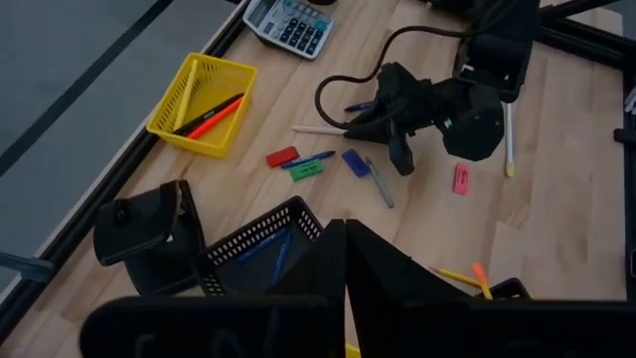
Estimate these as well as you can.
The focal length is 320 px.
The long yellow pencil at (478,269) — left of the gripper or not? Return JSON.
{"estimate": false}
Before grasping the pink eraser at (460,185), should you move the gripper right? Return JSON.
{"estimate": true}
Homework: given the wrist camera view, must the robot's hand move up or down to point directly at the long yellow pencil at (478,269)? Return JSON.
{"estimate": "down"}
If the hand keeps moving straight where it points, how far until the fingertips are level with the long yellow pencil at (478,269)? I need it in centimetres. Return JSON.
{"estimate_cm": 23.5}
